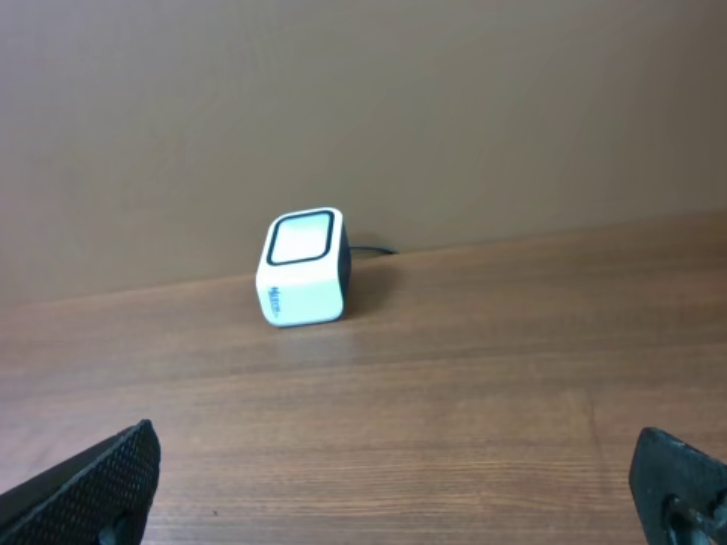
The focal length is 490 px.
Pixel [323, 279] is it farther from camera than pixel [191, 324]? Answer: No
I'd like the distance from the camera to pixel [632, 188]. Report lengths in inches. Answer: 21.4
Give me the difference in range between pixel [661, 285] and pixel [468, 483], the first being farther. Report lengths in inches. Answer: 5.4
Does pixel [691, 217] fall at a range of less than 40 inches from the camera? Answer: Yes
